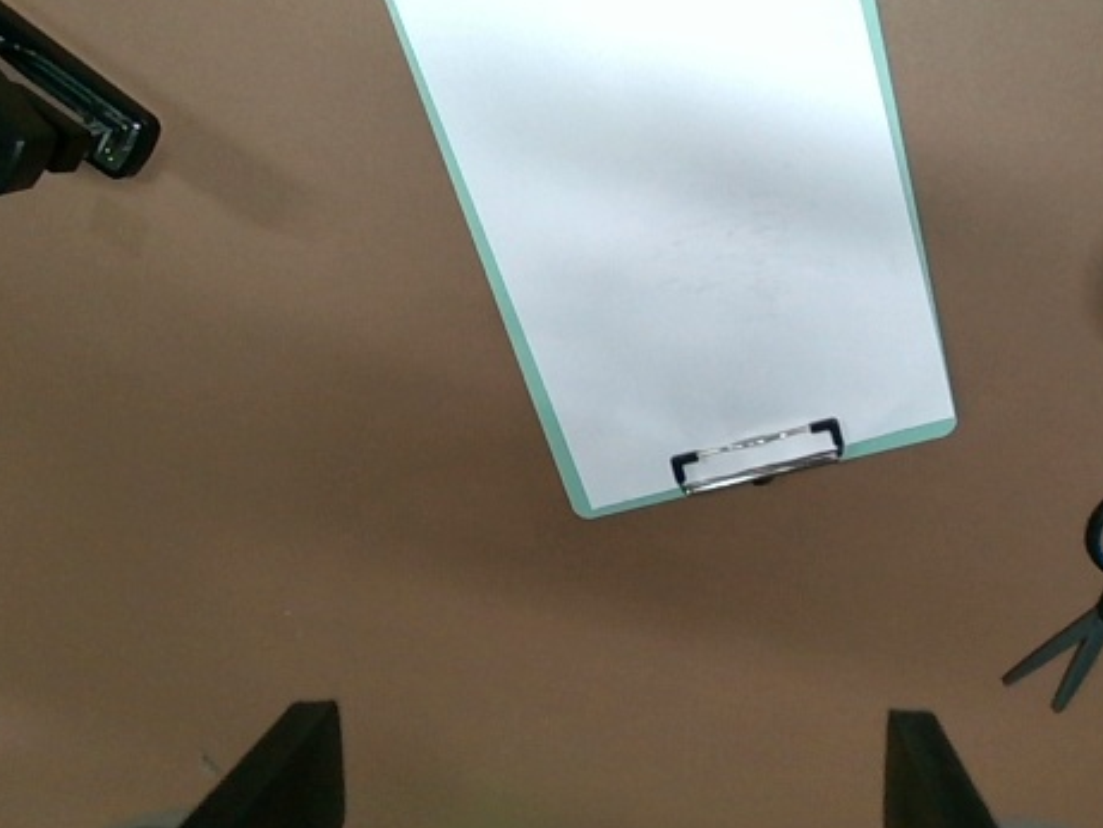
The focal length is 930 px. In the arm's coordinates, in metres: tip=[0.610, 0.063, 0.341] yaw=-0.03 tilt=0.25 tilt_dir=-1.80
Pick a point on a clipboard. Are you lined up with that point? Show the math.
Clipboard: pixel (647, 53)
Going straight down, the gripper lands at: (685, 279)
Error right in the image ≈ -0.016 m
Error up in the image ≈ 0.112 m
Image right, in the arm's axes = (cos(yaw), sin(yaw)) = (cos(-0.03), sin(-0.03)) = (1.000, -0.030)
Image up, in the arm's axes = (-sin(yaw), cos(yaw)) = (0.030, 1.000)
Move = error right × image right + error up × image up = -0.016 × (1.000, -0.030) + 0.112 × (0.030, 1.000) = (-0.013, 0.112) m
Target = tip + move = (0.610, 0.063) + (-0.013, 0.112) = (0.597, 0.175) m
Length of the move = √((-0.013)² + 0.112²) = 0.113 m
Lined up (within 0.02 m)? 0.113 ≥ 0.02, so no
